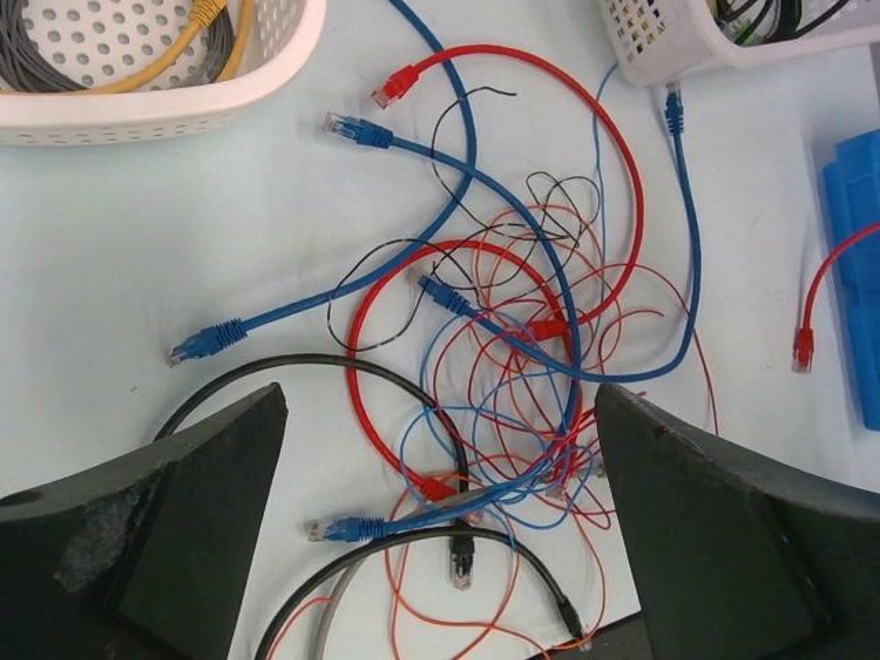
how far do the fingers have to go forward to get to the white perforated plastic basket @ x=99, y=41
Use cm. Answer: Roughly 22.2 cm
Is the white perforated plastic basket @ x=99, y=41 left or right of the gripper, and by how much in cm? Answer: Left by 18.3 cm
